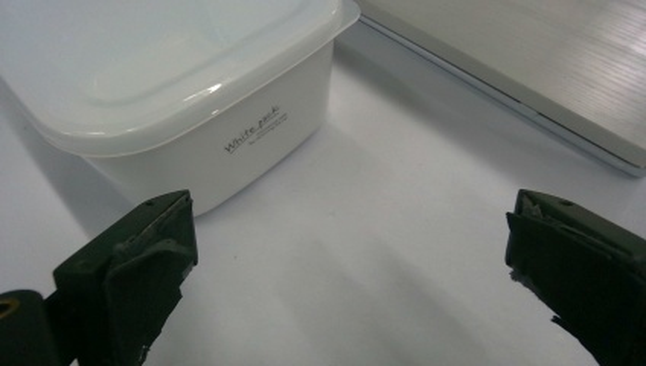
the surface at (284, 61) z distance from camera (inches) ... 4.4
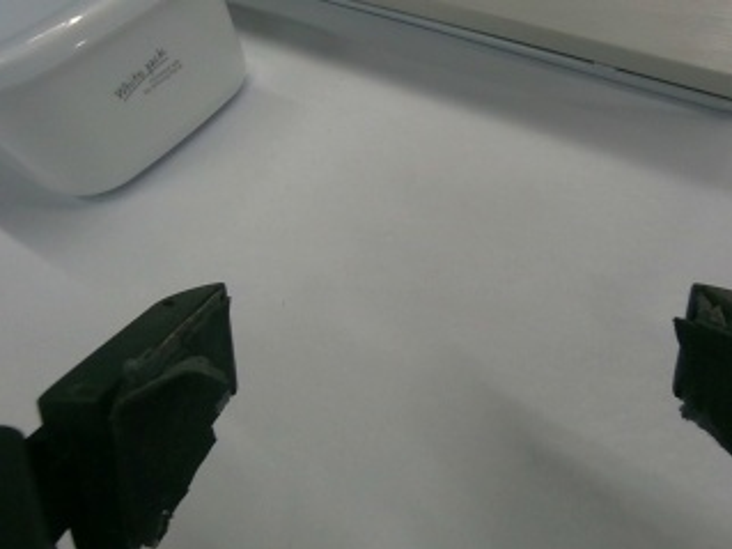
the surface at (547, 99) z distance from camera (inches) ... 8.1
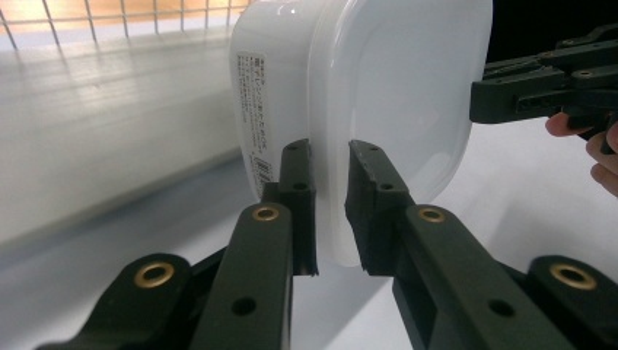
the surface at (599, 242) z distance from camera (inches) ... 11.8
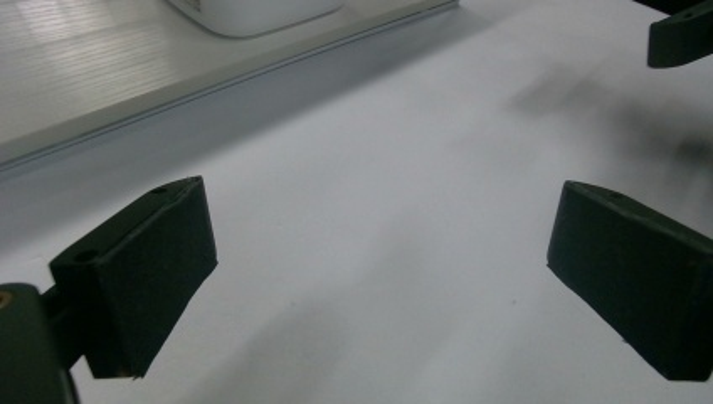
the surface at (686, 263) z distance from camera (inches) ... 2.5
